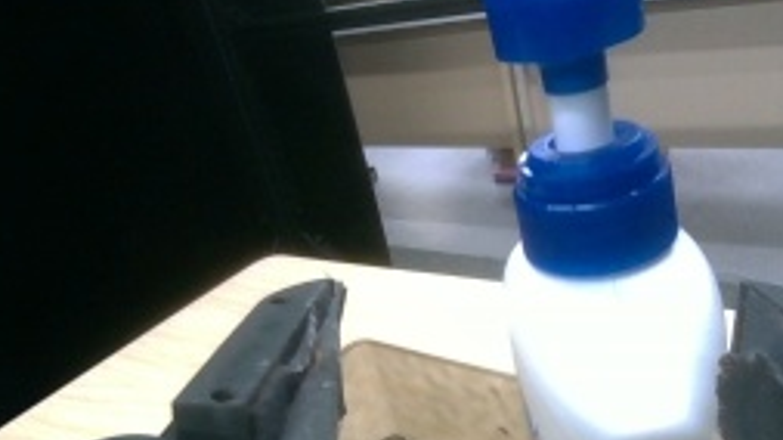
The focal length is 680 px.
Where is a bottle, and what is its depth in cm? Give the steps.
Position in the image: (617, 311)
Opposite edges: (509, 292), (716, 292)
Span in the image = 716 − 509 = 207 px
Actual span ≈ 4.6 cm
Distance from the camera = focal length × actual span / span in the image = 680 × 4.6 / 207 = 15.1 cm
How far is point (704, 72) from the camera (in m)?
1.399
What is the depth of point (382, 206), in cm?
243.4
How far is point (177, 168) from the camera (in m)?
1.429
